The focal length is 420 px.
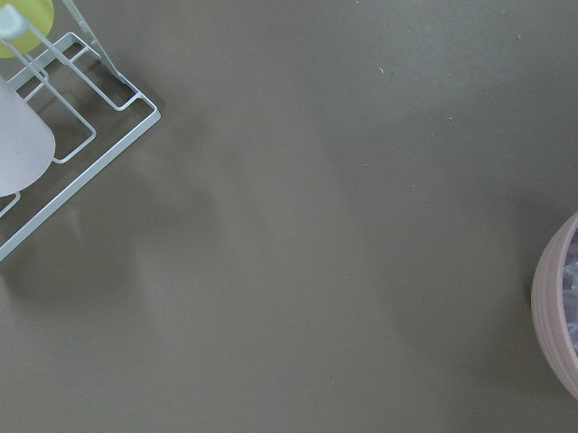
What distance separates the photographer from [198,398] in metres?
0.343

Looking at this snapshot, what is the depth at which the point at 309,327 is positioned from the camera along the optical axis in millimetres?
359

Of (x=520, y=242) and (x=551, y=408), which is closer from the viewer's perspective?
(x=551, y=408)

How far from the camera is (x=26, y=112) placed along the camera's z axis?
0.289m

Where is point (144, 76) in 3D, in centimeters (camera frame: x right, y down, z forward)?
(-14.5, -14.4, 42.3)

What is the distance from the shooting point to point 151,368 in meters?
0.349

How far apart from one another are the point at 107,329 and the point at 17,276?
9.6 cm

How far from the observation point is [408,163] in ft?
1.316

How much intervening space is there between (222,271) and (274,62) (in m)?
0.218

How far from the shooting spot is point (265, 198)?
39.0cm

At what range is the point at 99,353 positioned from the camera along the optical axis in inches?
13.86

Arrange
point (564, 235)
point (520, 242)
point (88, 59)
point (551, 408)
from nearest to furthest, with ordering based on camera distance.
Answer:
point (564, 235)
point (551, 408)
point (520, 242)
point (88, 59)

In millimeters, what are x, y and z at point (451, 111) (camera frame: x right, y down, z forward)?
(160, -107, 416)

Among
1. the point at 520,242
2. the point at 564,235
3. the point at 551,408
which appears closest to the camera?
the point at 564,235

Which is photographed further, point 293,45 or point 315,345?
point 293,45

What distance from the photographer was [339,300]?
36.6 cm

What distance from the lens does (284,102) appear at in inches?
16.41

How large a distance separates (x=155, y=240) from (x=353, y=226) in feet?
0.588

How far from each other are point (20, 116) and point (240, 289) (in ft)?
0.683

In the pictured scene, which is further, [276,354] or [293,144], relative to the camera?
[293,144]

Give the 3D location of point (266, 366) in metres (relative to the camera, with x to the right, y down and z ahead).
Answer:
(-0.019, 0.124, 0.351)

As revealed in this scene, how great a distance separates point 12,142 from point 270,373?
256mm

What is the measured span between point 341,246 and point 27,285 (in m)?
0.278
